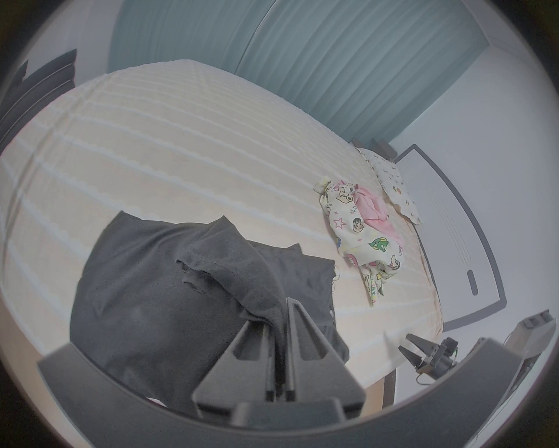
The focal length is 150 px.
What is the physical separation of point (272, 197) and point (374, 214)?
0.243m

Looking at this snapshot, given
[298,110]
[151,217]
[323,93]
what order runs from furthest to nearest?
1. [323,93]
2. [298,110]
3. [151,217]

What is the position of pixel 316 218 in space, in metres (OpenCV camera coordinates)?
(0.089, -0.014, 0.346)

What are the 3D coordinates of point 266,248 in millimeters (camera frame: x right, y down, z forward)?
(-18, 38, 229)

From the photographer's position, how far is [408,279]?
19.06 inches

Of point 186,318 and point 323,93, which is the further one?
point 323,93

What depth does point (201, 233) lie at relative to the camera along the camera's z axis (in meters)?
0.161

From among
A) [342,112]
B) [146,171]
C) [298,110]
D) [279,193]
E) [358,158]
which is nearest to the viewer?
[146,171]

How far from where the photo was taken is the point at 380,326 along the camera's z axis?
27.9 centimetres

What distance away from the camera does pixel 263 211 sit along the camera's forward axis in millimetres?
274

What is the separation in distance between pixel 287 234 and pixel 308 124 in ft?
2.612

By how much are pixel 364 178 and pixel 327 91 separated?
98.2 cm

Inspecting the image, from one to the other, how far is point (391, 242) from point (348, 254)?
9.9 centimetres

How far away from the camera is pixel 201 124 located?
0.308m

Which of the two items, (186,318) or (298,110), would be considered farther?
(298,110)

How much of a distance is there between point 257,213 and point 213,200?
0.258 ft

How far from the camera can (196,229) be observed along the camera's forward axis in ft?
0.544

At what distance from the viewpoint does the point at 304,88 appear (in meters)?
1.044

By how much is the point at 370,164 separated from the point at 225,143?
3.692ft

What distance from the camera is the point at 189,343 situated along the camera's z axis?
0.347ft

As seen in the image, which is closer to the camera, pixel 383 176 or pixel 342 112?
pixel 383 176

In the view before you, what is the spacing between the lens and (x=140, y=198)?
16.7 cm

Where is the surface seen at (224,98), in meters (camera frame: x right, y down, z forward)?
(-0.203, -0.471, 0.449)
